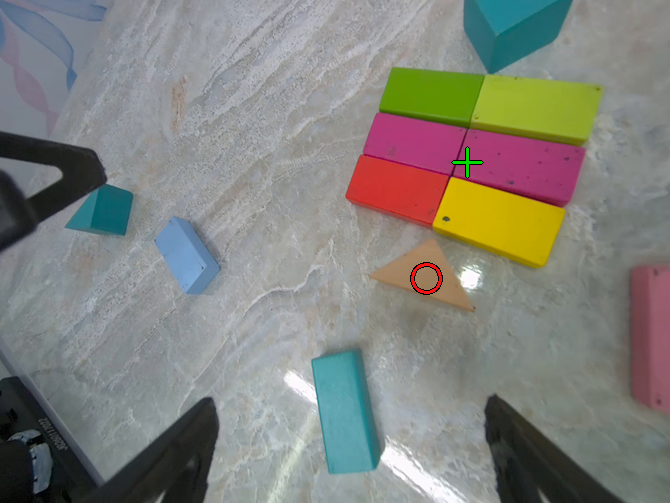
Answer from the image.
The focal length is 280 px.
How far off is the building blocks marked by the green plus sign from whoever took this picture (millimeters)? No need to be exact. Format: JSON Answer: {"result_mm": 167}
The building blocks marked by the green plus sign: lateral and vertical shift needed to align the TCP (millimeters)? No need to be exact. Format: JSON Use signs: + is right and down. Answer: {"right_mm": 65, "down_mm": -58}
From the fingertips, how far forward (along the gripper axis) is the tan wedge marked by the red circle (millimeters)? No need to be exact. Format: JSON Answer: {"result_mm": 66}
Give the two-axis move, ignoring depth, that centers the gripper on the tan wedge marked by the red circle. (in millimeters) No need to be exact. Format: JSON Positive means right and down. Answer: {"right_mm": 36, "down_mm": -9}
